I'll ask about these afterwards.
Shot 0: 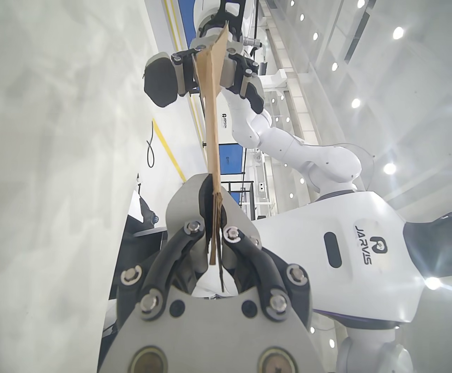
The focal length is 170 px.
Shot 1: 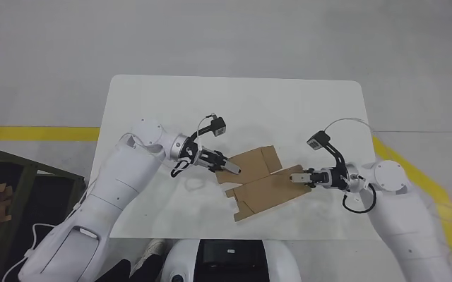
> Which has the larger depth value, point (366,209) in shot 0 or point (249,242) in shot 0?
point (366,209) in shot 0
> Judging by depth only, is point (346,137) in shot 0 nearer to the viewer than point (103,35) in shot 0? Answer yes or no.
No.
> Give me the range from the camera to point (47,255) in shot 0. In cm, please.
16.5
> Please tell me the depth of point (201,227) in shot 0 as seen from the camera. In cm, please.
8.9
